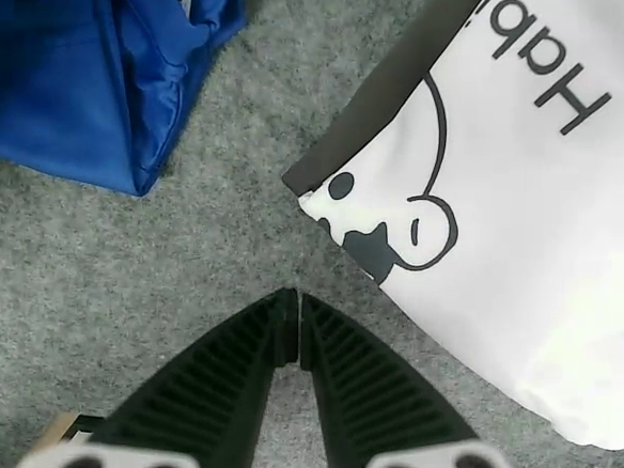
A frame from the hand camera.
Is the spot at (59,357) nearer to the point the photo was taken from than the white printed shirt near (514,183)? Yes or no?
no

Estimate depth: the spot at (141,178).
21.9 centimeters

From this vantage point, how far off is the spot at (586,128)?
16.3 centimeters

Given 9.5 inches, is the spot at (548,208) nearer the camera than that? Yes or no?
yes

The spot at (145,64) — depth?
20.2 centimeters

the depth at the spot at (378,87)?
17.9 centimeters

